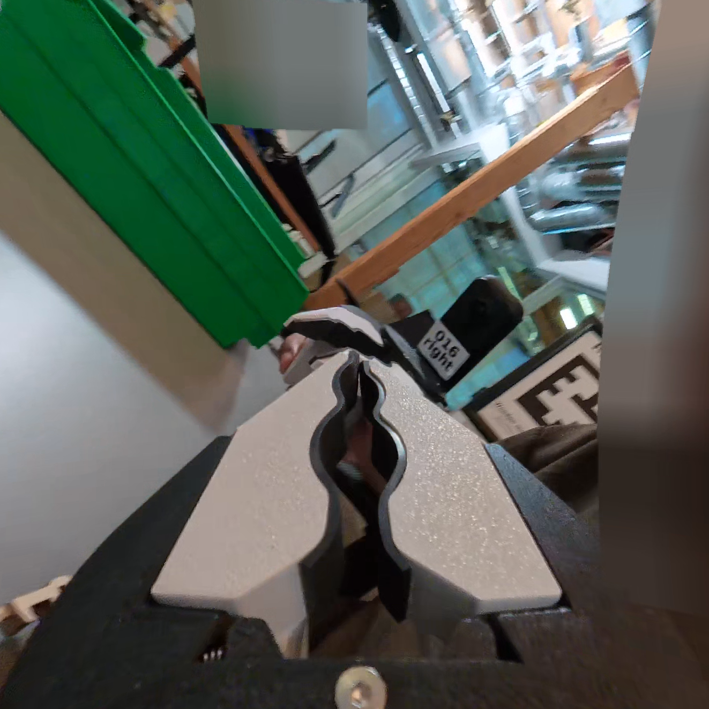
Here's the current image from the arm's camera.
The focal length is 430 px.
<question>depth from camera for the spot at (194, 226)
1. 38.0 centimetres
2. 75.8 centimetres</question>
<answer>1</answer>
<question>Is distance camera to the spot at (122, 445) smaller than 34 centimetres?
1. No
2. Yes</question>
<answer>2</answer>
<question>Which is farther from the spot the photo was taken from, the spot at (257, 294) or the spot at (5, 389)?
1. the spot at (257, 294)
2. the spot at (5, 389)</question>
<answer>1</answer>
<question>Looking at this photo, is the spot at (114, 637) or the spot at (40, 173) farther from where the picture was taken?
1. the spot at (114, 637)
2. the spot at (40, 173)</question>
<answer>2</answer>
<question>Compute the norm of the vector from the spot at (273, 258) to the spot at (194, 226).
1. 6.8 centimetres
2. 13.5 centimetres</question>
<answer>1</answer>
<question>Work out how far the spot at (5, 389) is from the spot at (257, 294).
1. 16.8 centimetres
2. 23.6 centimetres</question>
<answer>2</answer>
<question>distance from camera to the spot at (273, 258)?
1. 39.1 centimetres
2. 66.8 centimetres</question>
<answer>1</answer>
